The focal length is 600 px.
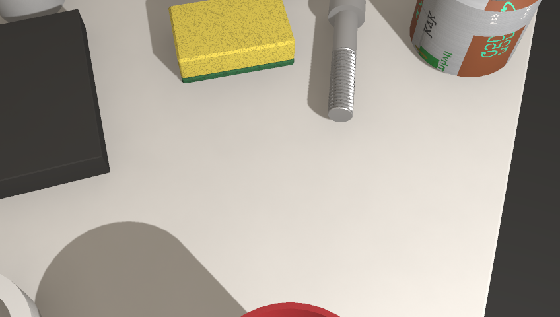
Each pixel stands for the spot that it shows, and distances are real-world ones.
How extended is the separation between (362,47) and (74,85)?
235 mm

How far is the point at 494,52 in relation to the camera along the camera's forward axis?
459 mm

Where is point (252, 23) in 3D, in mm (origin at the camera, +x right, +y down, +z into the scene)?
(-22, -109, 481)

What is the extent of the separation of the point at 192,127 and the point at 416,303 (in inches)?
8.29

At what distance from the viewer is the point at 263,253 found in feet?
1.355

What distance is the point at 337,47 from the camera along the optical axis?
0.476 m

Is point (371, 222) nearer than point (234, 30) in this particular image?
Yes

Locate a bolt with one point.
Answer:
(344, 56)

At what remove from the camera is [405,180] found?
44.2 cm

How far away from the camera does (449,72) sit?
19.05 inches

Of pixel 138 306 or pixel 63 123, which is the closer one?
pixel 138 306

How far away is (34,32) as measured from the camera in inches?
18.94

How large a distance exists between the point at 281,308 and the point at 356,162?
7.49 inches

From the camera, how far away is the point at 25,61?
46.6cm

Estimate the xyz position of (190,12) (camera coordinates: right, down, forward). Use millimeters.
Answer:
(-73, -119, 486)

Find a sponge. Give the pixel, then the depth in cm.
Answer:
(230, 37), 47.3 cm

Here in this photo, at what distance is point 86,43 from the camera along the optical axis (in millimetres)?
491

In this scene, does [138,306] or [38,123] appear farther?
[38,123]
